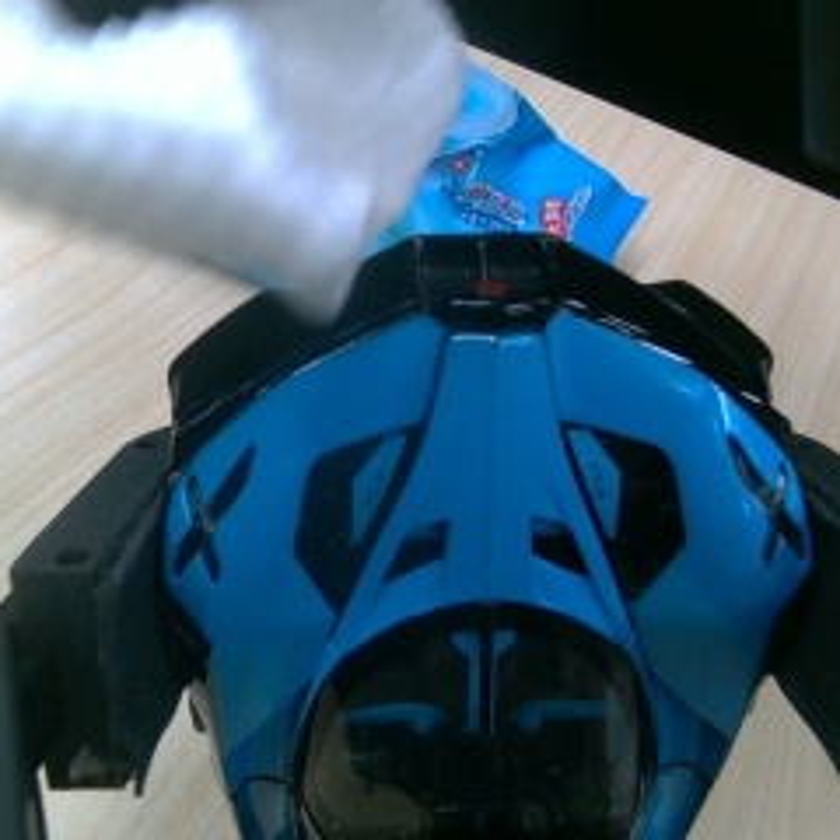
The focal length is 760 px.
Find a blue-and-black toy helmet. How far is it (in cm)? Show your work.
Position in the image: (488, 533)
Edge pixels: (162, 535), (806, 535)
Apparent size = 806 - 162 = 644 px
Real size: about 6.3 cm
Distance from the camera = focal length * real size / apparent size = 760 * 6.3 / 644 = 7.4 cm
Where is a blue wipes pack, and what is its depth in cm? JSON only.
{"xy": [509, 183], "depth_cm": 29.7}
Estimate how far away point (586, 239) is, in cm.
30.8
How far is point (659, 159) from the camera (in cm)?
43.7
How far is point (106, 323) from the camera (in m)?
0.292
